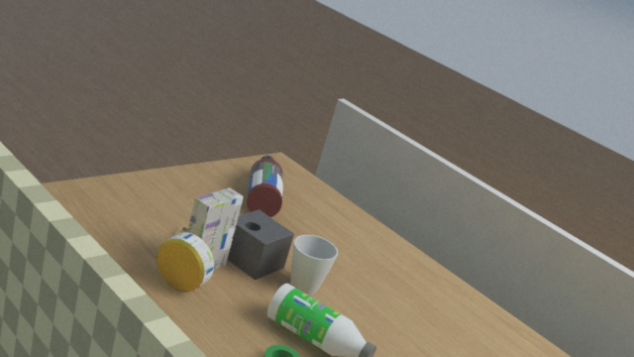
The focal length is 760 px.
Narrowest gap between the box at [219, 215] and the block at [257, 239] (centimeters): 1.4
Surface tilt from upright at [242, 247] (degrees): 0
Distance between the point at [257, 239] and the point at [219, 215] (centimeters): 8.2
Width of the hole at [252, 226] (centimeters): 2.7
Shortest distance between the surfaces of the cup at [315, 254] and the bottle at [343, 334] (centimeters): 4.9
